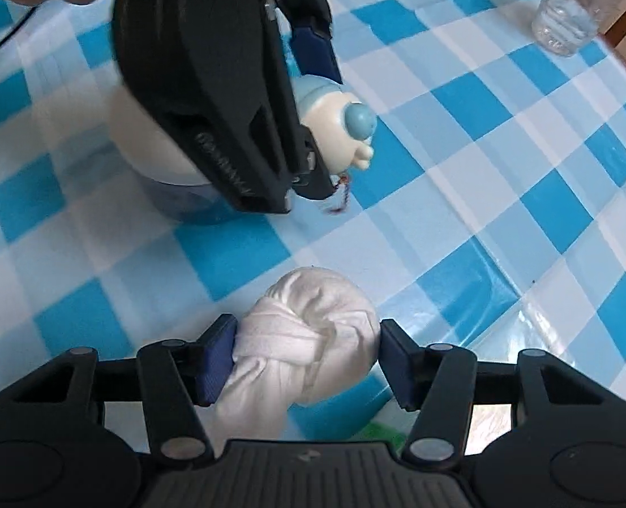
Q: How far into the scene is pixel x=624, y=80, counting from the camera? No need to be exact.
A: ~36cm
Q: please estimate depth for pixel x=341, y=331
No need to be exact.
A: ~14cm
Q: which one is more distant pixel x=355, y=109 or pixel x=554, y=158
A: pixel x=554, y=158
Q: Please give distance of pixel x=554, y=158 from pixel x=30, y=220. No need to be exact.
A: ~40cm
Q: Checking: how far is pixel x=30, y=220 from my camera right now? No need to be exact.
A: ~24cm
Q: what is distance of pixel x=357, y=362 to the camera
No need to be exact.
A: ~14cm
